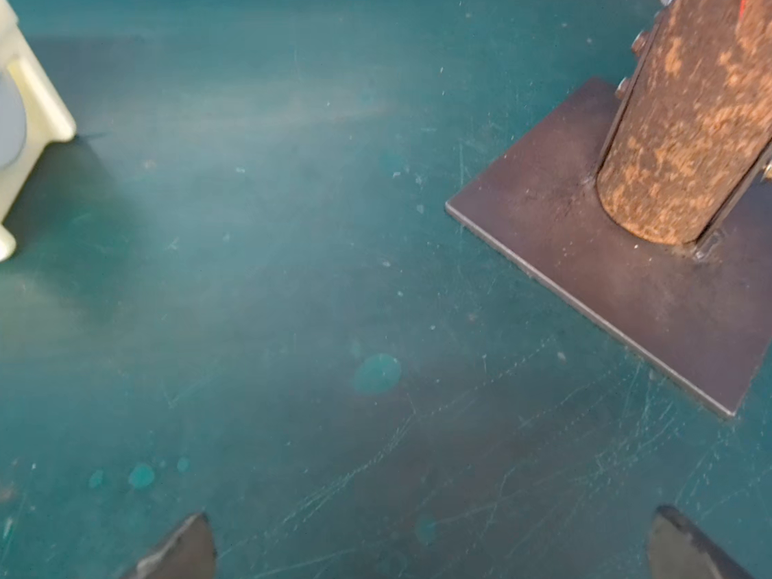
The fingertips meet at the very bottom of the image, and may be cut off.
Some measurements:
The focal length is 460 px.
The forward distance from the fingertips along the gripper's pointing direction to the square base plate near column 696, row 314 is 12.0 centimeters.
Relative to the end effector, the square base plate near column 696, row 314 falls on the right.
